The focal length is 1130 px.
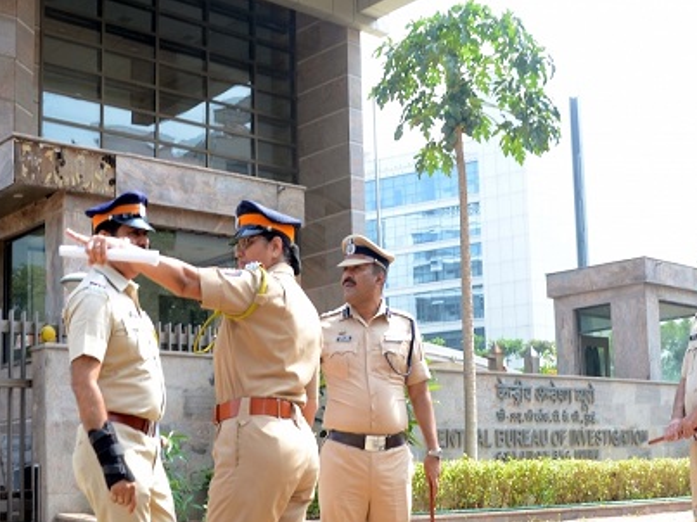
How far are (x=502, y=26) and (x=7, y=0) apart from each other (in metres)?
9.66

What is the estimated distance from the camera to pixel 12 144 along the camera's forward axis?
15549 millimetres

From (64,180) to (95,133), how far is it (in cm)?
832

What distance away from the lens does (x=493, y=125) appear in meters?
18.7

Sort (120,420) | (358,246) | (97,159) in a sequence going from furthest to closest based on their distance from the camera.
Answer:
1. (97,159)
2. (358,246)
3. (120,420)

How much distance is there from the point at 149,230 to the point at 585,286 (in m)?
19.6

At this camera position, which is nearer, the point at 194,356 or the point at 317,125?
the point at 194,356

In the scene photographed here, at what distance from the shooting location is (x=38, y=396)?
38.4 ft

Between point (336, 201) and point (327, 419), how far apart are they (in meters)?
20.6

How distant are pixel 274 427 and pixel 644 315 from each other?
1946cm

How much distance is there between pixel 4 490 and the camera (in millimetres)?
12161

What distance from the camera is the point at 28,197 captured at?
16.4 m

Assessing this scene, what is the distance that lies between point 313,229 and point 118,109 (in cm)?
508

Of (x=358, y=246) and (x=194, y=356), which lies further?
(x=194, y=356)

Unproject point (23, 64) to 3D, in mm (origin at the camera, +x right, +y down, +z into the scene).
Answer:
(-6210, -3741, 22136)

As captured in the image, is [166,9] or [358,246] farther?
[166,9]

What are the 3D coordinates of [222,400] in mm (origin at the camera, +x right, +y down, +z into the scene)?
(-490, 543, 4387)

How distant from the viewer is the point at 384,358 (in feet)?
18.6

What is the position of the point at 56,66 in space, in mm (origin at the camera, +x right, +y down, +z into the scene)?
(-5997, -3986, 23751)

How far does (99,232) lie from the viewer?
16.3ft

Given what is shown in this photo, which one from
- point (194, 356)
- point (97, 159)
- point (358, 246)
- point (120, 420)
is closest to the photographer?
point (120, 420)

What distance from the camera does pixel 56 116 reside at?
2351 cm

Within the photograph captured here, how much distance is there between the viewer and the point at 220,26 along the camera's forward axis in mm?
26632
